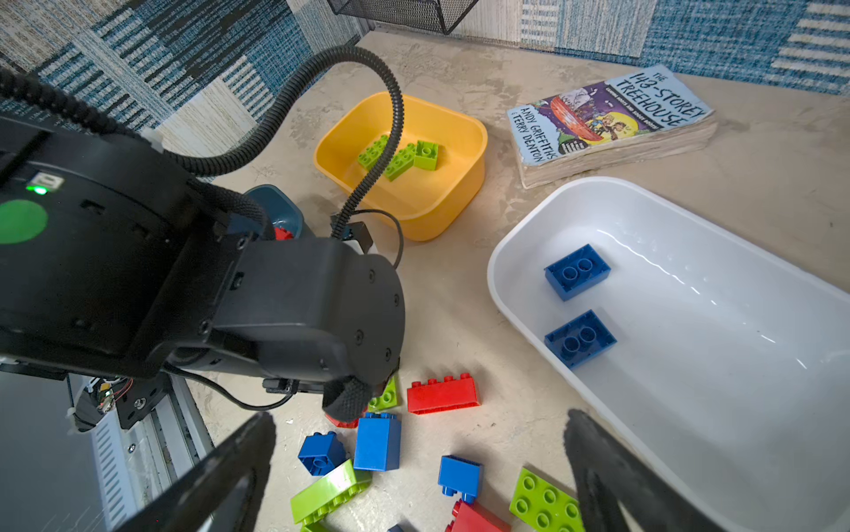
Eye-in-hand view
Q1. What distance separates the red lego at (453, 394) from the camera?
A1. 277mm.

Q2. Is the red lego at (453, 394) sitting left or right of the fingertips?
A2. Right.

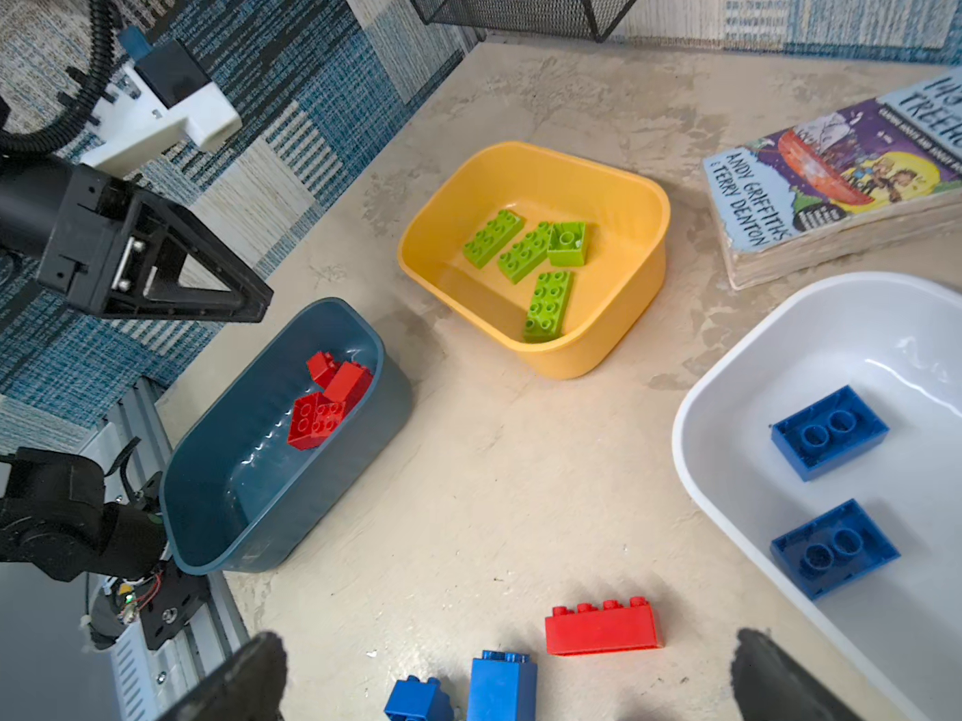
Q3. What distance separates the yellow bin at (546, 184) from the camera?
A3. 455mm.

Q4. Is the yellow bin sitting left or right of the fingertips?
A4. Right.

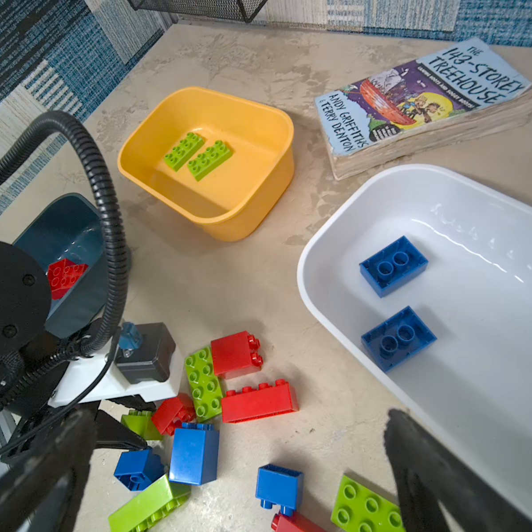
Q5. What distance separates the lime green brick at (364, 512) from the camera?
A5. 229mm.

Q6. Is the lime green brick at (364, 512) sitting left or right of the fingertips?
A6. Right.

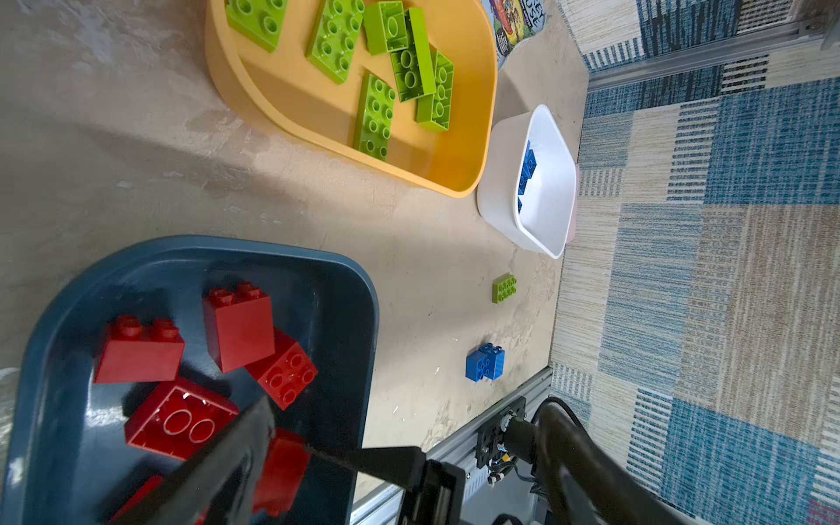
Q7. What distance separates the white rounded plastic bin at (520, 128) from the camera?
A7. 378mm.

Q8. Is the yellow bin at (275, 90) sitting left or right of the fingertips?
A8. Left.

